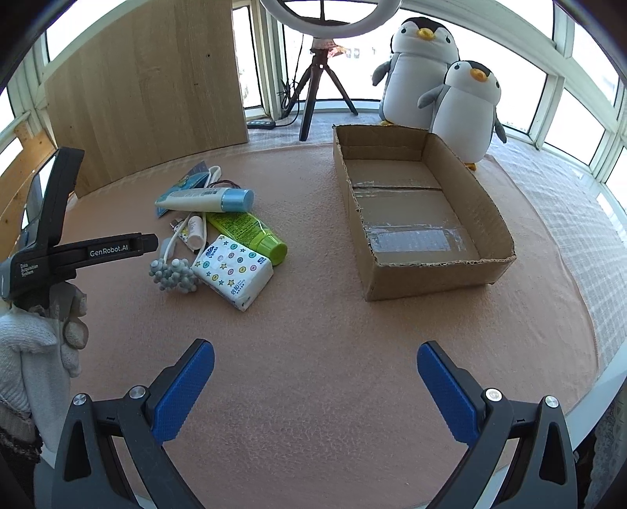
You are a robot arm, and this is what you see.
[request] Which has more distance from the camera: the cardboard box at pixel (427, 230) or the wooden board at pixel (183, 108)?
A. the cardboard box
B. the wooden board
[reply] B
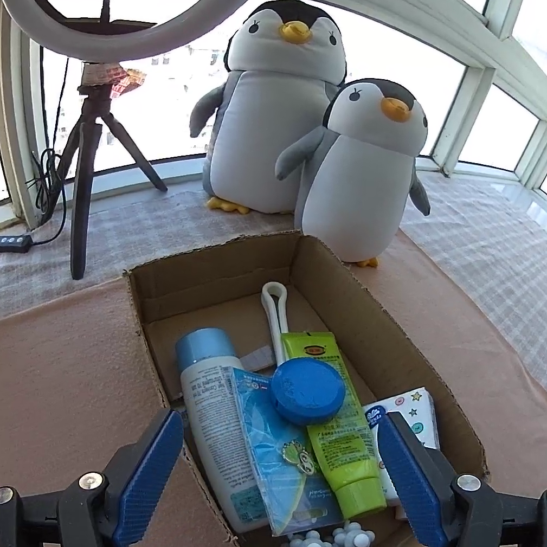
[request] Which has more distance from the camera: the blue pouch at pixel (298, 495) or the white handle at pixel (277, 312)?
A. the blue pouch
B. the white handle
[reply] B
